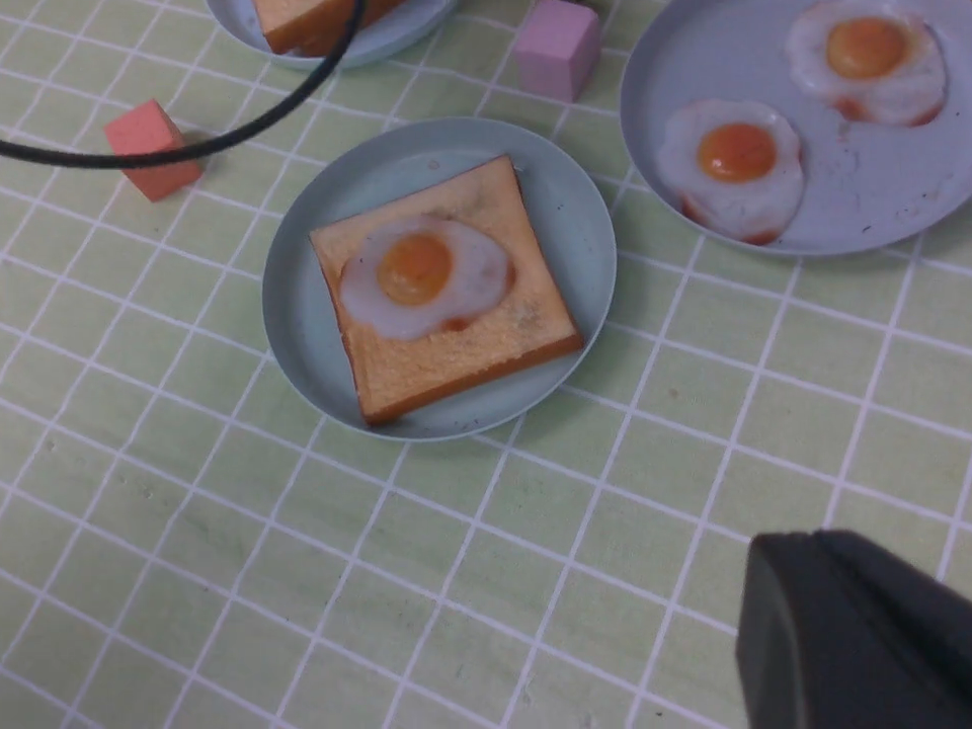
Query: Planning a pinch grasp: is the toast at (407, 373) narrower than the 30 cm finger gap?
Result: Yes.
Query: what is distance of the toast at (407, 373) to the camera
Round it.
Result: Around 18 in.
